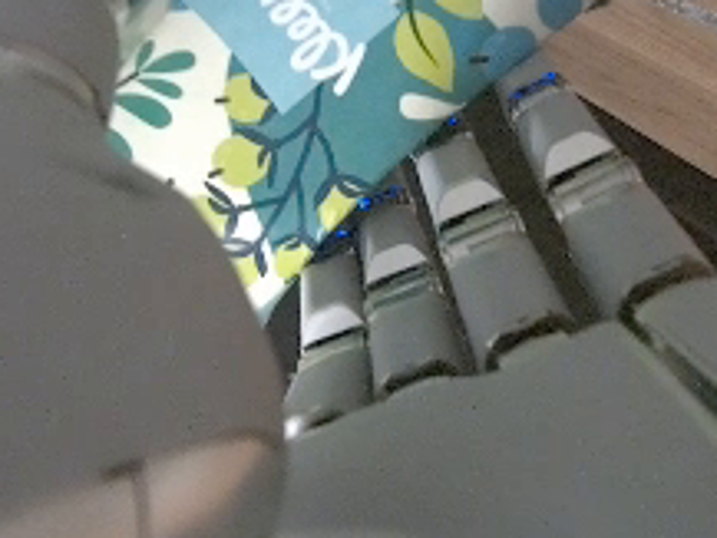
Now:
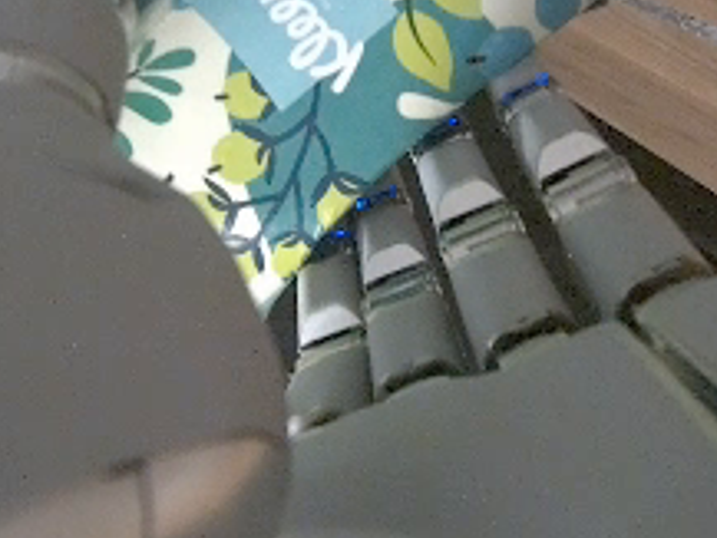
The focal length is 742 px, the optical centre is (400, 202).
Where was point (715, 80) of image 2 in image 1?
[692, 55]
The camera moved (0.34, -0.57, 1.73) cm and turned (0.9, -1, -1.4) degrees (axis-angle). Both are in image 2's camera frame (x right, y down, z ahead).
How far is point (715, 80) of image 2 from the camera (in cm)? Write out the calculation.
Same point in image 1: (692, 55)
Lens distortion: small, but non-square pixels can throw off triangulation
Estimated depth ≈ 53.5 cm
